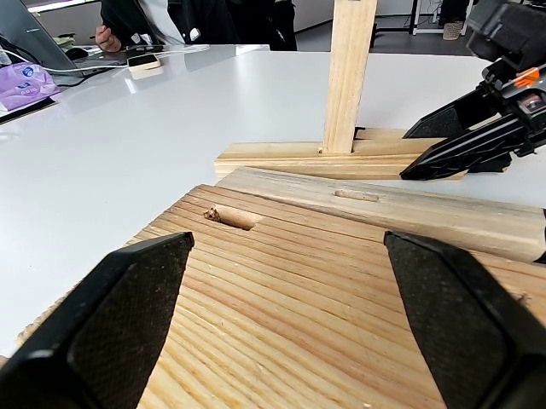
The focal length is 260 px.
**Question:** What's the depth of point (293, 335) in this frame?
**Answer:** 11.1 centimetres

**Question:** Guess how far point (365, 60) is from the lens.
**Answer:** 17.7 centimetres

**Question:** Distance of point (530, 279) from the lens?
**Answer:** 11.8 centimetres

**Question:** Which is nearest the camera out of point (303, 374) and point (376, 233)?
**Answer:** Point (303, 374)

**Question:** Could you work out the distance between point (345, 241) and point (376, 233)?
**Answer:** 1.9 centimetres

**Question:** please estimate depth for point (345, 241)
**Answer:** 14.6 centimetres

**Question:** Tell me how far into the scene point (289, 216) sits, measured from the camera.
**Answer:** 16.6 centimetres

